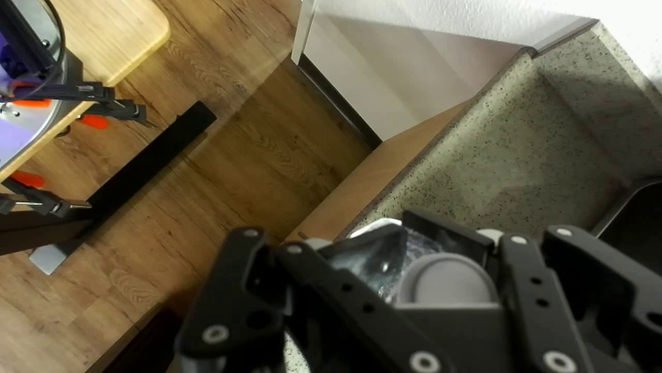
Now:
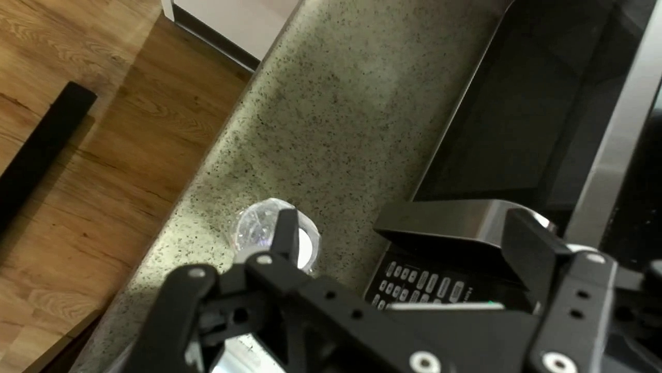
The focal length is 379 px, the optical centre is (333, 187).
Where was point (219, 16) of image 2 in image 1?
[341, 77]
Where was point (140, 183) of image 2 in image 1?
[228, 200]
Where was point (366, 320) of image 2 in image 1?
on the gripper
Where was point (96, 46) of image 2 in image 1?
[227, 73]
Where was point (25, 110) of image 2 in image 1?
[156, 113]
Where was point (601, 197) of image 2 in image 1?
out of view
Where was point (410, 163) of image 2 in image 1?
hidden
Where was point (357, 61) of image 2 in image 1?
[476, 202]
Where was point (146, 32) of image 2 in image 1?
[271, 69]
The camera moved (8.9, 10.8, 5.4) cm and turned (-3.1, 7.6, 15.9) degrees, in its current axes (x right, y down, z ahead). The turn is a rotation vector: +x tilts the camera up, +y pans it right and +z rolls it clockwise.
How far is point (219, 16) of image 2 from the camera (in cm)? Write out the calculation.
Match in image 1: (341, 77)
Lens distortion: small
Corrected for the turn = (341, 77) rotated by (3.1, -7.6, -15.9) degrees = (257, 62)
Parallax in y = 62 − 16 = 46 px
Pixels from centre = 62 − 187 = -125 px
Depth = (focal length × move down − pixels from centre × move ahead) / parallax = (379 × 10.8 − (-125) × 5.4) / 46 = (4093.2 − (-675)) / 46 = 4768.2 / 46 = 103.7 cm
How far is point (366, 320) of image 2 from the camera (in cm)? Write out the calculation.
Match in image 1: it moves with the camera, so can't triangulate
Estimated depth ≈ 8.4 cm
